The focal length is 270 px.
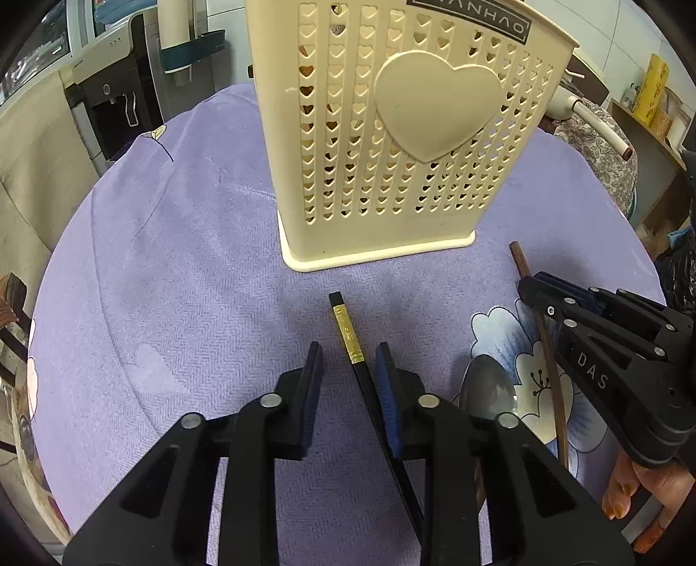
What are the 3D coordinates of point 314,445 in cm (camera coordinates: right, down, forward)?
(-1.5, 7.5, 10.5)

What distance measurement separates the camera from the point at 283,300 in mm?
143

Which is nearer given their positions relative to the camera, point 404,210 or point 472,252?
point 404,210

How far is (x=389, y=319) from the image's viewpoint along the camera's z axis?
5.56 inches

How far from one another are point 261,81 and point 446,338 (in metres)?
0.143

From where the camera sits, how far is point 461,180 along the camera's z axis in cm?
12.2

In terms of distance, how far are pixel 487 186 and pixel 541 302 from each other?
2.95 inches

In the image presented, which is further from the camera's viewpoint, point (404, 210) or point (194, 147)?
point (194, 147)

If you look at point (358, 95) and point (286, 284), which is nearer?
point (358, 95)

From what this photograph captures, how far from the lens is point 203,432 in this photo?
0.198 ft

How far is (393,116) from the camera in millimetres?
83

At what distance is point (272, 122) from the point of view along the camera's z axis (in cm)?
7.8

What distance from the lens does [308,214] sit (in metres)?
0.121

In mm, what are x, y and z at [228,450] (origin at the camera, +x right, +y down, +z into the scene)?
(-35, 50, 61)

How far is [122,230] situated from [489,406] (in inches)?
11.10

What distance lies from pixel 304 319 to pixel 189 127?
296 mm

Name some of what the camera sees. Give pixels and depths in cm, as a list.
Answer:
- cream plastic utensil holder (391, 144): 9.5 cm
- metal spoon (486, 392): 10.4 cm
- black chopstick (348, 335): 12.9 cm

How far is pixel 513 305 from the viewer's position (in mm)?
150
